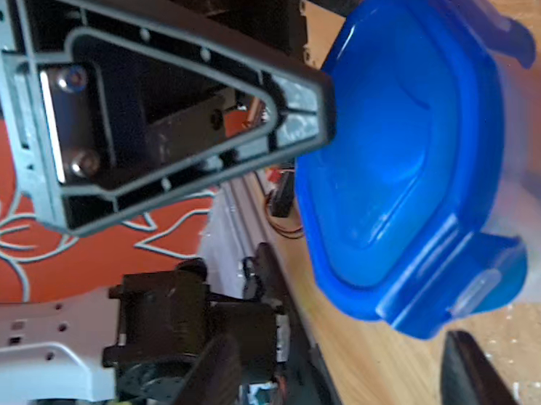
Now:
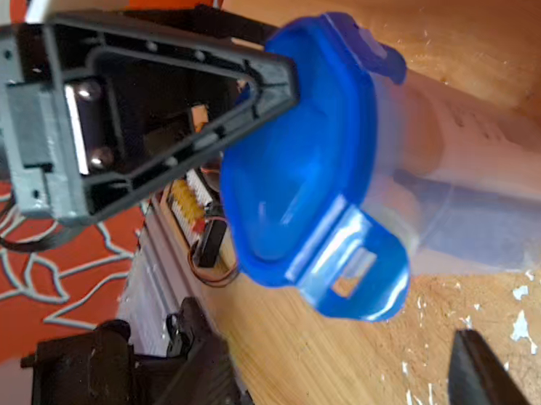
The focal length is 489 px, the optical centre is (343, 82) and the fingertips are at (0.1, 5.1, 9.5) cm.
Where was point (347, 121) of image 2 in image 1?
[462, 117]
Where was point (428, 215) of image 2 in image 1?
out of view
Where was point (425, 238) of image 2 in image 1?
out of view
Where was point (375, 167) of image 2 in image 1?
[501, 177]
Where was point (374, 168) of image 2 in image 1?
[500, 178]
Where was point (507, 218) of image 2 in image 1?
out of view
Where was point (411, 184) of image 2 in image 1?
out of view
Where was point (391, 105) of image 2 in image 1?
[517, 95]
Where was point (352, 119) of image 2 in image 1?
[468, 114]
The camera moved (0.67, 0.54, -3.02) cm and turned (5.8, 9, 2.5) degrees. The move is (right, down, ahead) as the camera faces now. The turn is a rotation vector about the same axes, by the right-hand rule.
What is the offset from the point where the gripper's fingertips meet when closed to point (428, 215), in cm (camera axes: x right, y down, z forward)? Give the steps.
Match in image 1: out of view, so can't triangulate
Depth ≈ 15.7 cm
Right of the camera ≈ 2.7 cm
Down from the camera ≈ 4.0 cm
From the fingertips = (right, down, depth) − fingertips = (2.7, 4.0, 15.7) − (0.1, 5.1, 9.5) = (2.6, -1.1, 6.2) cm
Between the fingers? no
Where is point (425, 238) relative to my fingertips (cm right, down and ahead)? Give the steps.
Match in image 1: out of view, so can't triangulate
Depth ≈ 16.1 cm
Right of the camera ≈ 2.7 cm
Down from the camera ≈ 4.8 cm
From the fingertips = (right, down, depth) − fingertips = (2.7, 4.8, 16.1) − (0.1, 5.1, 9.5) = (2.6, -0.3, 6.6) cm
Between the fingers? no
